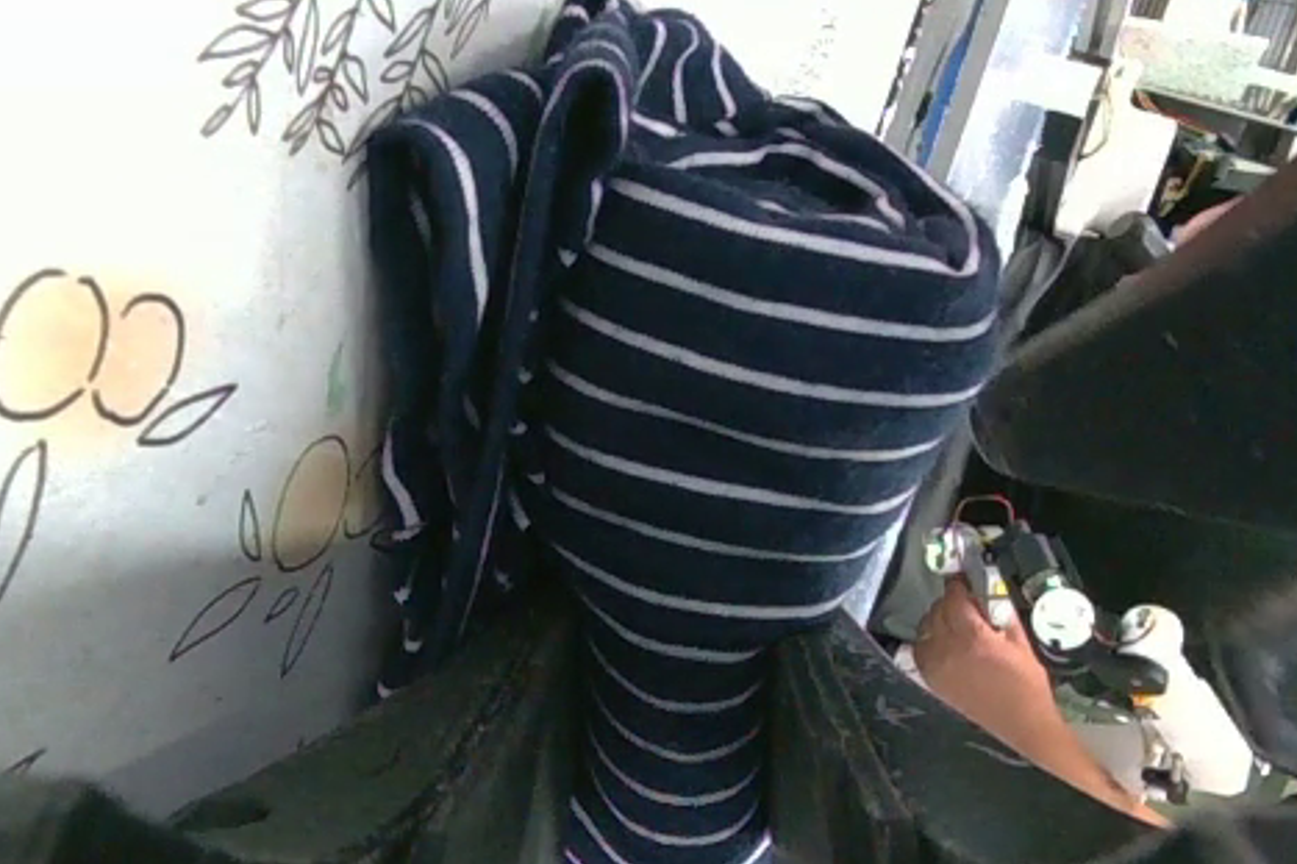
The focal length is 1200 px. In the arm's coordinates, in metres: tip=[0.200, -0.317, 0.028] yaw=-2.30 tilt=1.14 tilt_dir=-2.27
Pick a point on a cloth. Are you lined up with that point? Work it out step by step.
Cloth: pixel (690, 281)
Spot straight below the gripper: (517, 547)
Error right in the picture: about -0.001 m
Error up in the picture: about 0.053 m
Picture right, in the arm's axes = (cos(yaw), sin(yaw)) = (cos(-2.30), sin(-2.30)) = (-0.666, -0.746)
Picture up, in the arm's axes = (-sin(yaw), cos(yaw)) = (0.746, -0.666)
Move = error right * picture right + error up * picture up = -0.001 * (-0.666, -0.746) + 0.053 * (0.746, -0.666) = (0.040, -0.035) m
New position = tip + move = (0.200, -0.317) + (0.040, -0.035) = (0.240, -0.352) m
Length of the move = sqrt(0.040^2 + (-0.035)^2) = 0.053 m
Lined up (within 0.02 m)? 0.053 >= 0.02, so no
